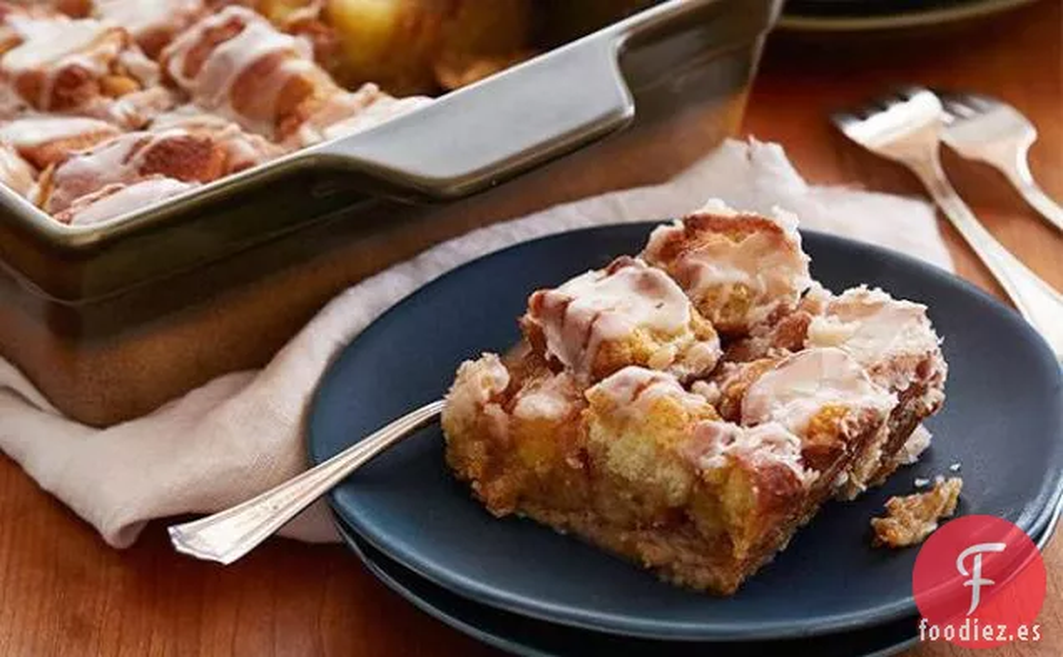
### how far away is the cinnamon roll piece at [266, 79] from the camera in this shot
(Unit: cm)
81.9 centimeters.

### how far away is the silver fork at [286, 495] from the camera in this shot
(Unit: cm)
68.4 centimeters.

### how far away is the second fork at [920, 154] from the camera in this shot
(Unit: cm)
90.0 centimeters.

